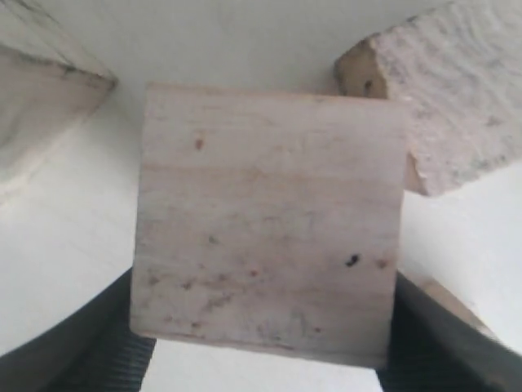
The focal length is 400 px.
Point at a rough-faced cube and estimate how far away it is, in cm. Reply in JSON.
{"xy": [440, 91], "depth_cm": 11.1}
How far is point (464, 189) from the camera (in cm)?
16.9
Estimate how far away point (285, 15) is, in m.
0.156
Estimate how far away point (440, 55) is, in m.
0.109
